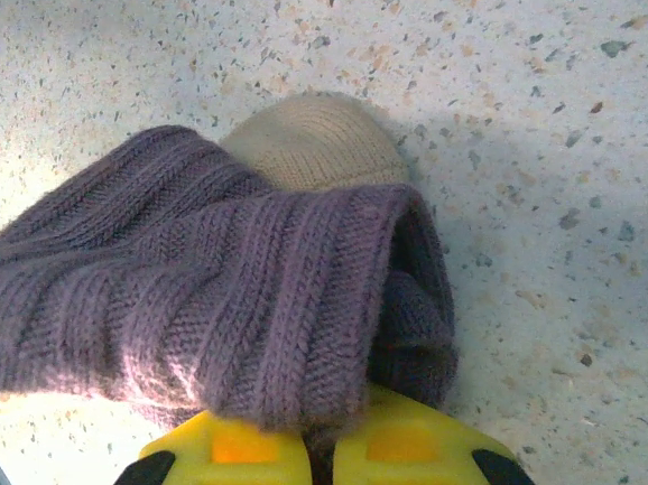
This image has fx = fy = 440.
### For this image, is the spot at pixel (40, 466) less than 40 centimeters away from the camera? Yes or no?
Yes

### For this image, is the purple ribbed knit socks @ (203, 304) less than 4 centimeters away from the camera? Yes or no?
No

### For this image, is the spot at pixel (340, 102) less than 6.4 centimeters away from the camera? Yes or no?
No

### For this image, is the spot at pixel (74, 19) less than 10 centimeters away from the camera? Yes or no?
No

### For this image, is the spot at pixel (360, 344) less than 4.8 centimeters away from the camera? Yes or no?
No

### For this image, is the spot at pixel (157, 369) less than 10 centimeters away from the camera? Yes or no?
Yes

